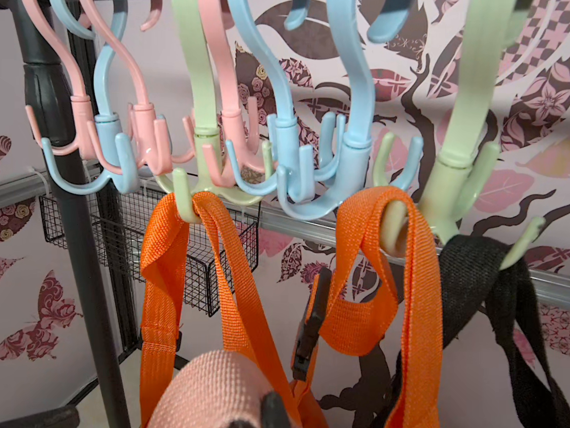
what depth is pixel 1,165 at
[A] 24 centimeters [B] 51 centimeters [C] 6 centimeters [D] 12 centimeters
B
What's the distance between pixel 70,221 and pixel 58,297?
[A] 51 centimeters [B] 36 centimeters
A
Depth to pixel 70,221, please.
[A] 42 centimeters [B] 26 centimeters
B
